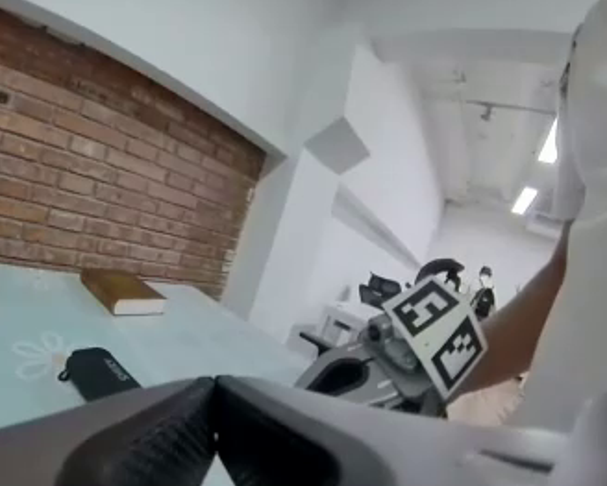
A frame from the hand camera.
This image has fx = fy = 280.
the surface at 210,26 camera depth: 0.75 m
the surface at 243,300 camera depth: 1.23 m
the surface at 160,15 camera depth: 0.60 m
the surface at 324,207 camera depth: 1.49 m
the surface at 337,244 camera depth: 2.28 m
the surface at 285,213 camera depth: 1.23 m
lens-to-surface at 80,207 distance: 0.65 m
